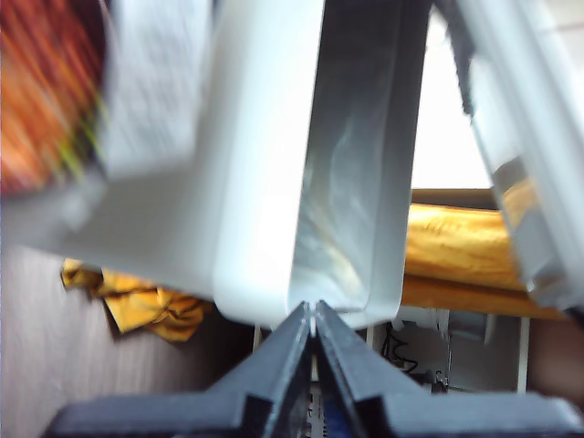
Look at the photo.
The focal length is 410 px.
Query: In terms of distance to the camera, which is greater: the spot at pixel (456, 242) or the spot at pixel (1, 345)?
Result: the spot at pixel (1, 345)
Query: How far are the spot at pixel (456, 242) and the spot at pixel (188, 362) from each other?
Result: 33.7 inches
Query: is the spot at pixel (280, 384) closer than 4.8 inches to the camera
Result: yes
